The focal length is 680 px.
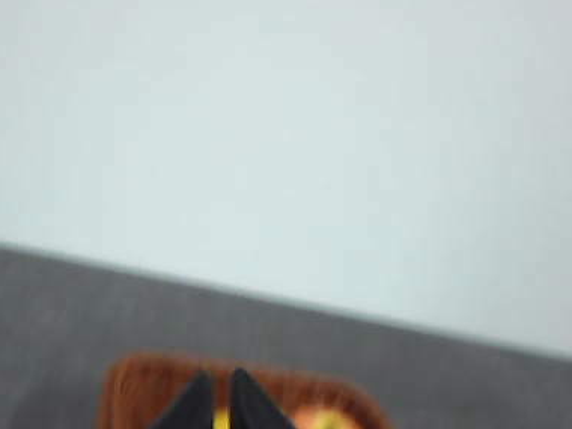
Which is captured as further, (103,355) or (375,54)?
(375,54)

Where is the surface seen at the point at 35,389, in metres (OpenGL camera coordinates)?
(-0.191, -0.133, -0.505)

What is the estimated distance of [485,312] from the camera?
2.738 ft

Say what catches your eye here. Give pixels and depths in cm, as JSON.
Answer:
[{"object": "basket", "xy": [137, 414], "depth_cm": 44.3}]

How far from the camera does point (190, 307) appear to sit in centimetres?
72.3

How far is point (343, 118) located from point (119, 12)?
255mm

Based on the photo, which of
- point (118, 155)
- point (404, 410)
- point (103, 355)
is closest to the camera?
point (103, 355)

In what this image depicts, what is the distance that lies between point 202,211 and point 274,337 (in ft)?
0.527

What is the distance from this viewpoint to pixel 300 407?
1.609 ft

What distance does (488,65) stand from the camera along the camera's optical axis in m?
0.735

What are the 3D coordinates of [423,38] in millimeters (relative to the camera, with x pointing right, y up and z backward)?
(139, 179, -717)

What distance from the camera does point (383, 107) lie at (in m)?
0.737

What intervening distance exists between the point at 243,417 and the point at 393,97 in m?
0.662

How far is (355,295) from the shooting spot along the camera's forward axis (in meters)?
0.811

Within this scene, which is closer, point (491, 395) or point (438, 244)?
point (491, 395)

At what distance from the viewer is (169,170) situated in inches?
28.82

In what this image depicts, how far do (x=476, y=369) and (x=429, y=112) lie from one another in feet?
0.928

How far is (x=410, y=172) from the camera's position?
0.766 m
